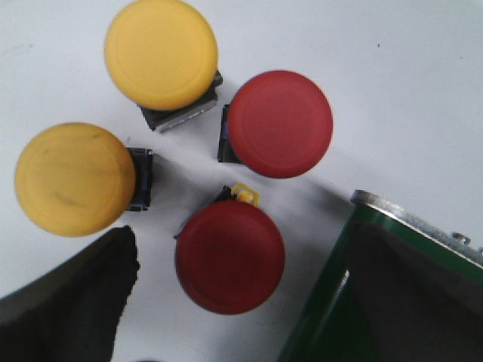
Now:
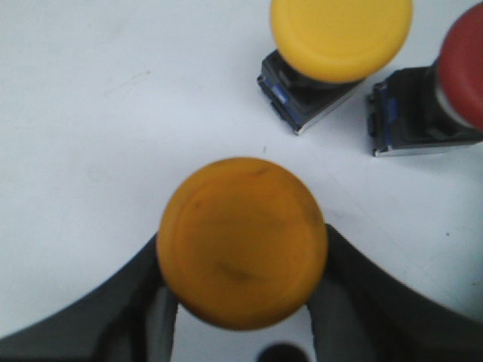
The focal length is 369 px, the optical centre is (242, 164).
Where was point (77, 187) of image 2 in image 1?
out of view
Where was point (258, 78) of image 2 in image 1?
hidden
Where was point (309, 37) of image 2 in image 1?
[129, 67]
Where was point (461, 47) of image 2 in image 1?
[245, 102]
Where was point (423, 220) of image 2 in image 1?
hidden
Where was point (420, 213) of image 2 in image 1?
hidden
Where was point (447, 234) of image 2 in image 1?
hidden
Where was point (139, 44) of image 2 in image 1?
[24, 16]
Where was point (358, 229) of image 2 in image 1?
hidden
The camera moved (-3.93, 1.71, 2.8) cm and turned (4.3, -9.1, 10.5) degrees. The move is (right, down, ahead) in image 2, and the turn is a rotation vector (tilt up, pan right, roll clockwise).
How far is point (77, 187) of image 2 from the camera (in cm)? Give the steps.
In image 1: out of view, so can't triangulate
Depth by eye ≈ 17.7 cm
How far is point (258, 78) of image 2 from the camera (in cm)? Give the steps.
In image 1: hidden, so can't triangulate
Depth by eye ≈ 16.0 cm
